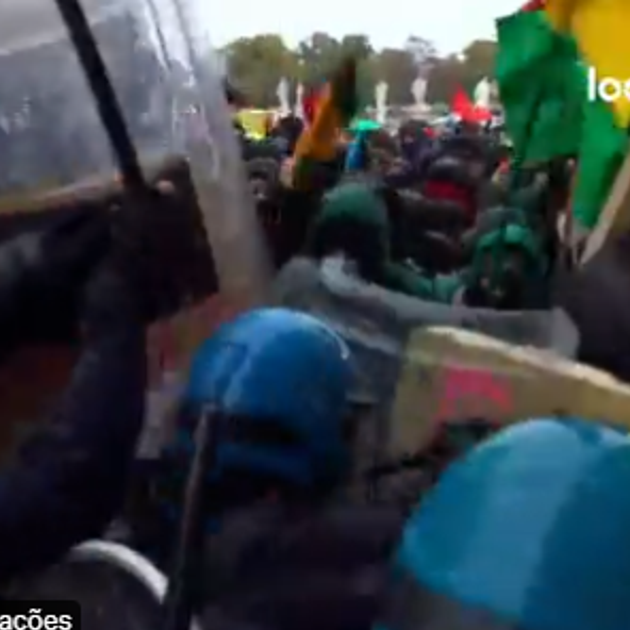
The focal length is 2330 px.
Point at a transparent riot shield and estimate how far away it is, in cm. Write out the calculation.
Location: (394, 330)
Endpoints: (269, 299), (573, 354)
Size in the image = sqrt((573 - 269)^2 + (354 - 299)^2) = 309 px
Actual size ≈ 42.2 cm
Distance = focal length * actual size / size in the image = 2330 * 42.2 / 309 = 318.2 cm
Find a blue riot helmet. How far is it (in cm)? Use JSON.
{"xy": [560, 560], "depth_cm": 214.6}
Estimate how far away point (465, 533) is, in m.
2.197
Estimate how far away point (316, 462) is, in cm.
269.9
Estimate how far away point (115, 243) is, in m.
2.733
